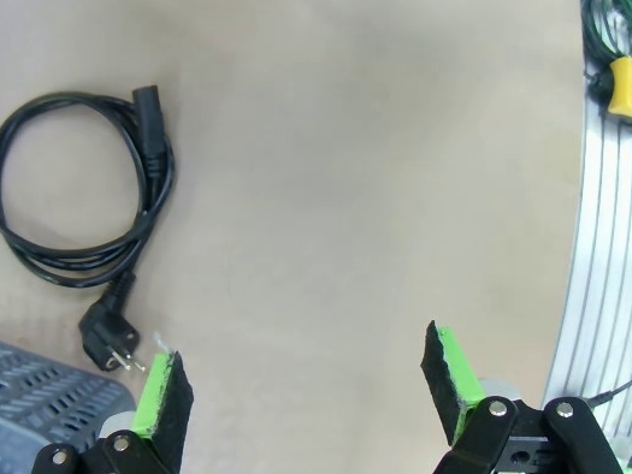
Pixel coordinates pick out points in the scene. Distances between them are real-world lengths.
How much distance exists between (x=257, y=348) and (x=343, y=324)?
62mm

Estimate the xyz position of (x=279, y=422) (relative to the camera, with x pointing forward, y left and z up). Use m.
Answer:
(0.290, 0.026, -0.132)

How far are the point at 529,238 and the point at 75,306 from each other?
1.121ft

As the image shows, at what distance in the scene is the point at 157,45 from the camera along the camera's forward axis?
292mm

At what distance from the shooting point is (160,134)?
268 millimetres

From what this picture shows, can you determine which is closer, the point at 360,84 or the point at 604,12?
the point at 360,84

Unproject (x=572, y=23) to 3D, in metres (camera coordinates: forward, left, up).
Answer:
(0.314, -0.232, 0.194)

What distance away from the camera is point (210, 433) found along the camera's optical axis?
28.7 cm

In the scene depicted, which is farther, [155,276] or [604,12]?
[604,12]

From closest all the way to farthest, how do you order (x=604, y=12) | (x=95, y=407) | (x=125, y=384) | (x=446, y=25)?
(x=95, y=407), (x=125, y=384), (x=446, y=25), (x=604, y=12)

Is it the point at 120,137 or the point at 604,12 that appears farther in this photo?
the point at 604,12

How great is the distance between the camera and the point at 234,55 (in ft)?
0.969

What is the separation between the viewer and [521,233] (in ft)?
0.998

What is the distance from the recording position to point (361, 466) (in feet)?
0.959

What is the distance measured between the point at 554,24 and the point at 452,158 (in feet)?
0.562

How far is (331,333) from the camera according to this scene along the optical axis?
0.294m

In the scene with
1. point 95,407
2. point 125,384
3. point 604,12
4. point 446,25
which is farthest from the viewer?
point 604,12

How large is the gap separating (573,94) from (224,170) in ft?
0.953

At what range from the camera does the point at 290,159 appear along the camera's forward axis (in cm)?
29.6

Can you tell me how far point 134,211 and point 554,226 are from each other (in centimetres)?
31.4

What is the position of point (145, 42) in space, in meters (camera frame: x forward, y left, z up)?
(0.292, 0.129, 0.148)

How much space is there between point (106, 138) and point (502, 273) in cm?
30.7

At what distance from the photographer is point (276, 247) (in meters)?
0.293
